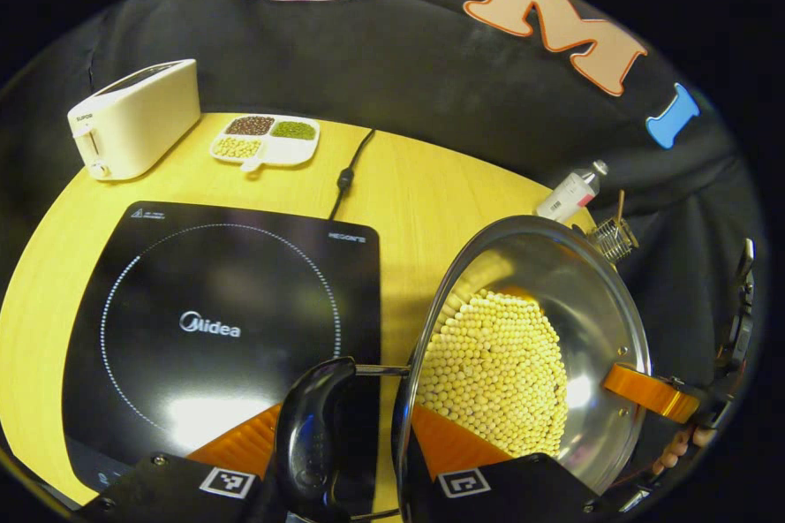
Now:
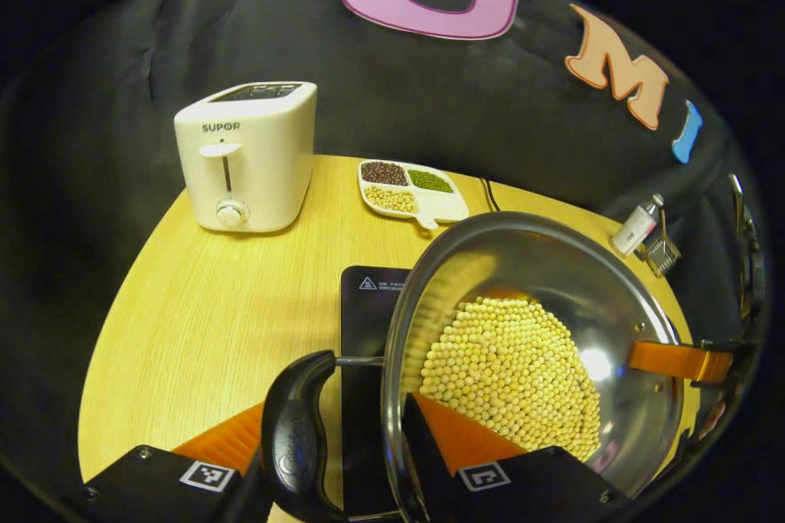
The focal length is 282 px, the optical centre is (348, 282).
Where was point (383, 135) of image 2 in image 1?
[273, 92]
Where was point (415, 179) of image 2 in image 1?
[278, 129]
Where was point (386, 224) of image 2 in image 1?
[221, 169]
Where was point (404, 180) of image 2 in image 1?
[265, 131]
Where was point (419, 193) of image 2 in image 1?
[269, 141]
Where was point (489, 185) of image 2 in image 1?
[373, 134]
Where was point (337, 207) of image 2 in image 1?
[192, 156]
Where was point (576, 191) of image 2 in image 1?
[501, 151]
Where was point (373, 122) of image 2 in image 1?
[256, 80]
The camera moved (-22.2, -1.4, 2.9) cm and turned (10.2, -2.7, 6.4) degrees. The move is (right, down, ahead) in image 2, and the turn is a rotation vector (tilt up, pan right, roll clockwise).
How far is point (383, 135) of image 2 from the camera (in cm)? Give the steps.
Same point in image 1: (273, 92)
Lens distortion: too large to triangulate
Estimated depth ≈ 41.3 cm
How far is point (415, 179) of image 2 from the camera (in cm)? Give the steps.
Same point in image 1: (278, 129)
Lens distortion: too large to triangulate
Estimated depth ≈ 40.1 cm
